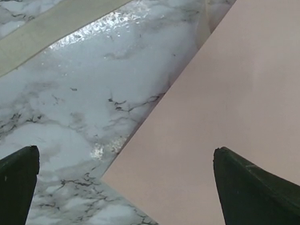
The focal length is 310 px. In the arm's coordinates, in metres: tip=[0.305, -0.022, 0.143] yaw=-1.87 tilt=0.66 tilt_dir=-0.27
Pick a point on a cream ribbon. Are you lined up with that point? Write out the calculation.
Cream ribbon: at (40, 30)
Spot straight below the gripper: (134, 104)
Offset right in the picture ~ -0.078 m
Offset up in the picture ~ 0.063 m
Picture right, in the arm's axes = (cos(yaw), sin(yaw)) = (cos(-1.87), sin(-1.87)) = (-0.295, -0.956)
Picture up, in the arm's axes = (-sin(yaw), cos(yaw)) = (0.956, -0.295)
Move = offset right * picture right + offset up * picture up = -0.078 * (-0.295, -0.956) + 0.063 * (0.956, -0.295) = (0.083, 0.056) m
New position = tip + move = (0.305, -0.022) + (0.083, 0.056) = (0.388, 0.034) m
Length of the move = sqrt(0.083**2 + 0.056**2) = 0.100 m
Lined up (within 0.02 m)? 0.100 >= 0.02, so no
